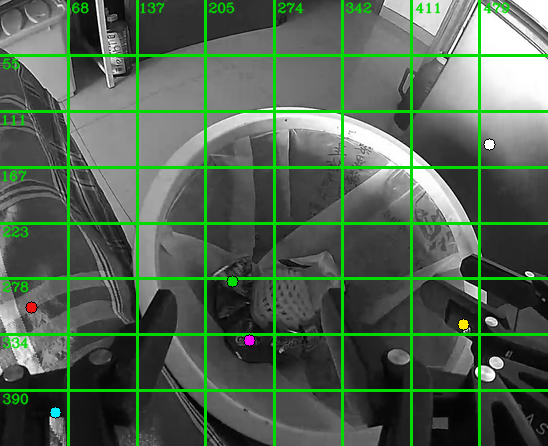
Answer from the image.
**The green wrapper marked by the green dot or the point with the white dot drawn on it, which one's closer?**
the green wrapper marked by the green dot

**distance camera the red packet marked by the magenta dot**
roughly 11.0 inches

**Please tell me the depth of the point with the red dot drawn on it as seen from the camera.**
roughly 3.4 inches

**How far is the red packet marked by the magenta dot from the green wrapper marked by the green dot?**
roughly 2.3 inches

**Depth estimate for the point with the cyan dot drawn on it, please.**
roughly 2.1 inches

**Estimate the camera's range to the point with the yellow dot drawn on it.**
roughly 4.9 inches

